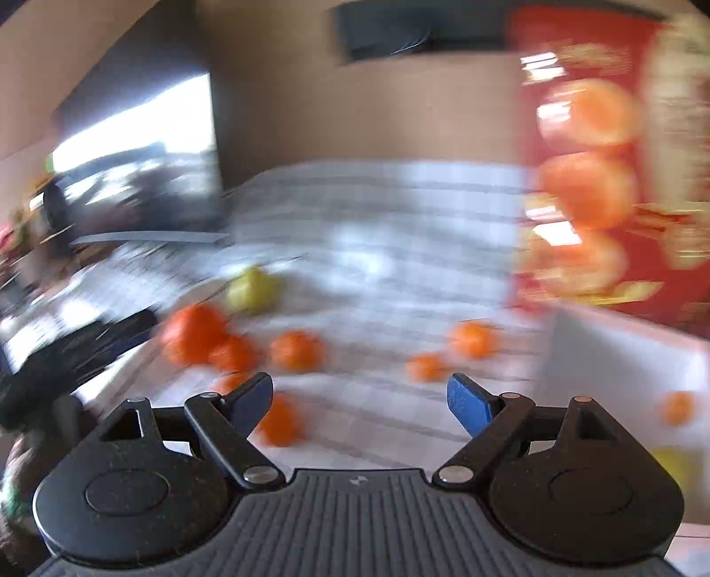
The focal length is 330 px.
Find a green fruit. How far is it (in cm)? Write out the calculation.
Position in the image: (255, 291)
Edges: (243, 312), (265, 271)
Span in the image = √((265 - 243)² + (312 - 271)²) = 47 px
True span ≈ 6.3 cm
Distance = focal length · true span / span in the image = 330 · 6.3 / 47 = 44.2 cm
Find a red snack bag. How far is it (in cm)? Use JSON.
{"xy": [588, 207], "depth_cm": 23.6}
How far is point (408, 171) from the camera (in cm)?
40.1
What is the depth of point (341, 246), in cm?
43.0
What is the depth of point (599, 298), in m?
0.259
